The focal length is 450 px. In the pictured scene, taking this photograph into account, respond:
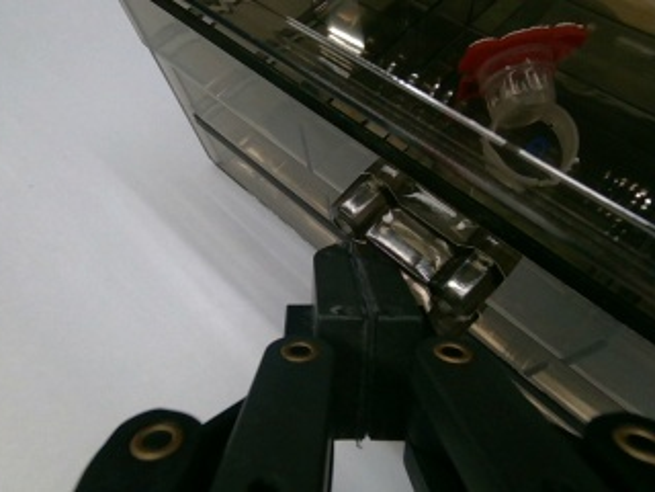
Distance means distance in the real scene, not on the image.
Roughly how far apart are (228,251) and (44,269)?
8.7 centimetres

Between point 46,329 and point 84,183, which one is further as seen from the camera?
point 84,183

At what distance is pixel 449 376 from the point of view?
0.07 metres

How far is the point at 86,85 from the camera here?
24.1 centimetres

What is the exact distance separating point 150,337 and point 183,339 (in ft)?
0.05

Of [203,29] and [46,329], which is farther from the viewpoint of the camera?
[46,329]

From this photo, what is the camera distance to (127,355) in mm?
174

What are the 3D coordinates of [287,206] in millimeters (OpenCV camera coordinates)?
(-16, -15, 170)

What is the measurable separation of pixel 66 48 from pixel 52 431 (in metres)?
0.22

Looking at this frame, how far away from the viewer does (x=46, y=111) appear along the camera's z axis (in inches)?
9.31

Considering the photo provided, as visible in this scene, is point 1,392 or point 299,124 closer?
point 299,124

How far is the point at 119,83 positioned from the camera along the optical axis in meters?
0.24

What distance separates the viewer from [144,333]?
0.18 meters

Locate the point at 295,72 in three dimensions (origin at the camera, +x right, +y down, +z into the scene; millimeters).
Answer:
(-7, -35, 91)

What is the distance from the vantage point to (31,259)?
0.20 meters

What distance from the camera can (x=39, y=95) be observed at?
243mm

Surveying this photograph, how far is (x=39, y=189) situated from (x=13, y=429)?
113mm
